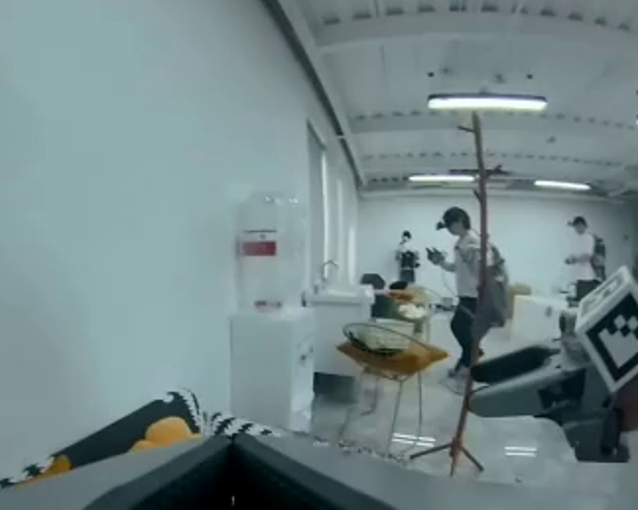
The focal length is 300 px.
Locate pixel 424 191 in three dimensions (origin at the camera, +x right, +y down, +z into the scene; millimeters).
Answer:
(1923, -1147, 5541)

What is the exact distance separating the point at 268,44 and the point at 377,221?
428.1cm

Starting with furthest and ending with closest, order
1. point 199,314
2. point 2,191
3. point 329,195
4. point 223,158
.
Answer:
point 329,195
point 223,158
point 199,314
point 2,191

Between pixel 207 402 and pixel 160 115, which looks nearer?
pixel 160 115

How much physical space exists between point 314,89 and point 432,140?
94.41 inches

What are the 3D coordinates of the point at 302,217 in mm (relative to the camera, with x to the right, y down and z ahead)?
(-66, -155, 1242)

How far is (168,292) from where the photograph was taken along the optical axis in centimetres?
79.1

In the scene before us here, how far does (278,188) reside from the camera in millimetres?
1727

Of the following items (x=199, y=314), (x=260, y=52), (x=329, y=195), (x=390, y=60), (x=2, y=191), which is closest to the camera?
(x=2, y=191)

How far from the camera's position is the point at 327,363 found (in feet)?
7.00

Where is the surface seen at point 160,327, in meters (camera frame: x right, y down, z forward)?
(-0.449, 0.206, 0.750)

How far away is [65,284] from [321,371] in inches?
76.42

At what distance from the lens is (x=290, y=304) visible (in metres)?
1.20

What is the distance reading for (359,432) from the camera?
166.8 cm

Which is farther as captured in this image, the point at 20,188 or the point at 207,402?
the point at 207,402

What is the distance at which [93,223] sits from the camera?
0.55 metres

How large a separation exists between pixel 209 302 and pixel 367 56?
2652 mm

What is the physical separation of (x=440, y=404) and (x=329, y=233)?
2377 millimetres

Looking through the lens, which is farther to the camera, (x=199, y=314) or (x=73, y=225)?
(x=199, y=314)

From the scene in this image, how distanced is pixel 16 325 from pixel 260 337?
801 mm

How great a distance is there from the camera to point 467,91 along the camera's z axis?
3110 mm

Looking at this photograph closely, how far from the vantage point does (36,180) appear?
1.363 feet

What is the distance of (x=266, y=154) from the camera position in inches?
62.15
